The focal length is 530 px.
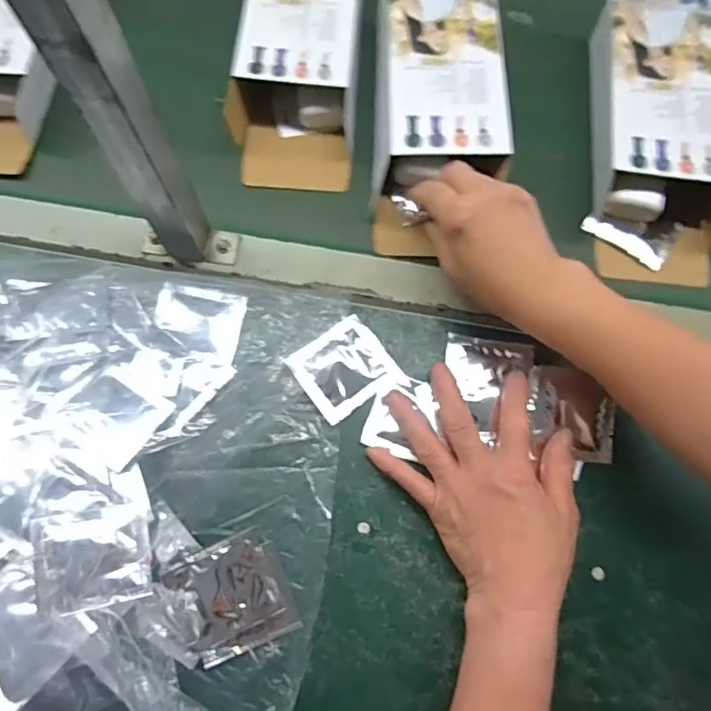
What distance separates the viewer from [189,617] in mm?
359

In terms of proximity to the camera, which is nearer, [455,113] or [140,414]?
[140,414]

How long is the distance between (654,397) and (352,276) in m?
0.241

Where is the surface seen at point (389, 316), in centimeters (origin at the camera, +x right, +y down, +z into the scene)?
(2.8, -3.2, 44.3)

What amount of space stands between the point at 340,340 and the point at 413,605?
0.205 metres

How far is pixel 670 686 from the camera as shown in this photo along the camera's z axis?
0.366 metres

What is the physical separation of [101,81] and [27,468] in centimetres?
24.3

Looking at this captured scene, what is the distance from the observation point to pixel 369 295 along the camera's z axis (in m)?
0.444

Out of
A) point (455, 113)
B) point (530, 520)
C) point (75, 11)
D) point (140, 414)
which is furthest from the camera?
point (455, 113)

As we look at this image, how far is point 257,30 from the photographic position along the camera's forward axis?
0.468m

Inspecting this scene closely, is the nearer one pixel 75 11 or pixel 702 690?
pixel 75 11

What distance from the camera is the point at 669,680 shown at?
36.7cm

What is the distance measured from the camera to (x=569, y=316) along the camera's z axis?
1.163 feet

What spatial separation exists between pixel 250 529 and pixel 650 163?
425mm

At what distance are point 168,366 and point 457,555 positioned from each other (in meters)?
0.259

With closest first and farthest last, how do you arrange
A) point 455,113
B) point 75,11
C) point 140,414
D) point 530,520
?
point 75,11 → point 530,520 → point 140,414 → point 455,113

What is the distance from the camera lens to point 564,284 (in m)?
0.364

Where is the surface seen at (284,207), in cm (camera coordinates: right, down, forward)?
(-6.3, -13.2, 47.7)

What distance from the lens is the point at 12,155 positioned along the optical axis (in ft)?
1.598

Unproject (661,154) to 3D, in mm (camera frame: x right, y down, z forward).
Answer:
(247, -162, 438)

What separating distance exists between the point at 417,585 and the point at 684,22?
1.716 feet

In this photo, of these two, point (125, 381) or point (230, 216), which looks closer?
point (125, 381)

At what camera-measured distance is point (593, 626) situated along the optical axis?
0.374 meters
